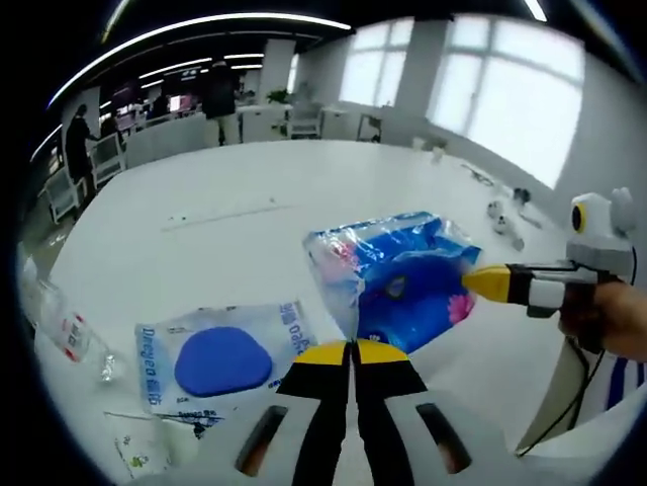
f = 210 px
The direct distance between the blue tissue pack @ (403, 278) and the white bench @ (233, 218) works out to 35 cm.
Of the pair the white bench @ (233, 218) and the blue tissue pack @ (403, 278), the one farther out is the white bench.
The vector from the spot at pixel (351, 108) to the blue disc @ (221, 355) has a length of 372 cm.
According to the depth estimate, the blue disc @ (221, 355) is 17 cm from the camera.
